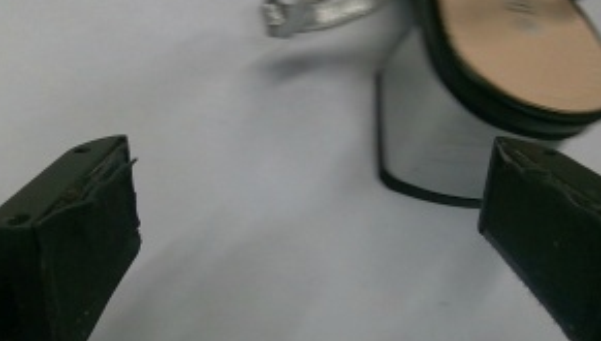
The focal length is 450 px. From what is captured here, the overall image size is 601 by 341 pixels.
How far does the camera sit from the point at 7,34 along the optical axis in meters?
0.150

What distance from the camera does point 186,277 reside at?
0.124 m

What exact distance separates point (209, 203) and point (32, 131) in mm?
60

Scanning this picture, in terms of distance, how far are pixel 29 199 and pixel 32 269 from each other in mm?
12

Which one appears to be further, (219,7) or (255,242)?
(219,7)

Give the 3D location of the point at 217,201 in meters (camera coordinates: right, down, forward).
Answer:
(-0.026, 0.010, 0.138)

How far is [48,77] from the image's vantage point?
146 millimetres

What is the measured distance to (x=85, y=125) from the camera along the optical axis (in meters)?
0.140

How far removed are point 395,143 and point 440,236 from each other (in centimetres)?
3.4

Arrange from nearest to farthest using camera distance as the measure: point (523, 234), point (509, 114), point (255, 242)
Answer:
point (523, 234) → point (509, 114) → point (255, 242)

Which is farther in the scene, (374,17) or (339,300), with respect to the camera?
(374,17)

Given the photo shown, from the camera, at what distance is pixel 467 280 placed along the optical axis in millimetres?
143

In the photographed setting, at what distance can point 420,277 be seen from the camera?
14.0 centimetres

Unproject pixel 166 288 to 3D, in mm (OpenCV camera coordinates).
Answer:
(-37, 32, 122)

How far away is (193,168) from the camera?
0.141 m

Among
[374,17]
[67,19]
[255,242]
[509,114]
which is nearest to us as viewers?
[509,114]

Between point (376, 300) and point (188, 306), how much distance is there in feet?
0.178

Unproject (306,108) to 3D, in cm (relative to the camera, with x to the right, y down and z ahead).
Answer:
(0.2, -2.2, 16.2)

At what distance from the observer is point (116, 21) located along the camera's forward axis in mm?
163

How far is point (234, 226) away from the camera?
13.5 centimetres

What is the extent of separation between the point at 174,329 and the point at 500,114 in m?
0.100

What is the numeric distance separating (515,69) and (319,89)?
2.77 inches

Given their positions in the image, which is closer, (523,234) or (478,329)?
(523,234)
